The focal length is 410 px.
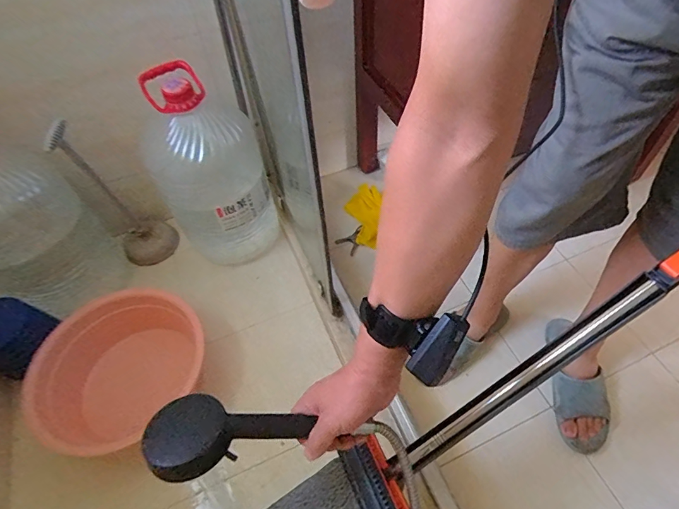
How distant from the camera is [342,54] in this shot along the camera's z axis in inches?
43.17

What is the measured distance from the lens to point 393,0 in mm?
932

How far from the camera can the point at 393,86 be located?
1041mm

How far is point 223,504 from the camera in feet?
2.60

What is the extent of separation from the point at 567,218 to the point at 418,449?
0.41 m

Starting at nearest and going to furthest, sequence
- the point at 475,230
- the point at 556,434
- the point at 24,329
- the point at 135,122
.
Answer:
the point at 475,230 < the point at 556,434 < the point at 24,329 < the point at 135,122

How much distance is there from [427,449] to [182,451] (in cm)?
31.8

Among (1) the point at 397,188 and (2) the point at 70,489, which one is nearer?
(1) the point at 397,188

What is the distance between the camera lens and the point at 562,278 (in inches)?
41.88

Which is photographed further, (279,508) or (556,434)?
(556,434)

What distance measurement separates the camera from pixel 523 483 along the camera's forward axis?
2.607 feet

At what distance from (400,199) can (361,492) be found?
0.44 m

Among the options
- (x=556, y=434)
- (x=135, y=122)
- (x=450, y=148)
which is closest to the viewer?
(x=450, y=148)

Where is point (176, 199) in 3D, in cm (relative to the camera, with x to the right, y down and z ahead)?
(-35.4, -12.0, 92.8)

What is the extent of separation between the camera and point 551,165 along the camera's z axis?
0.54m

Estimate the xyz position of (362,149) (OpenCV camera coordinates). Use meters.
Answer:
(0.073, -0.317, 1.243)

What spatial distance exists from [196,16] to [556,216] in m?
0.84

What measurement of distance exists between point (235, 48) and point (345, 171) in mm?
524

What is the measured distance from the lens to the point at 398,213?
35.2cm

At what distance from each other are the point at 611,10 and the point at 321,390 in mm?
516

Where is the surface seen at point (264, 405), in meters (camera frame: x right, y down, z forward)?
(-0.157, 0.321, 0.887)

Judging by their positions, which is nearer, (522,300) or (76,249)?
(76,249)

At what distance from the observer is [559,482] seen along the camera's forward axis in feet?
2.60
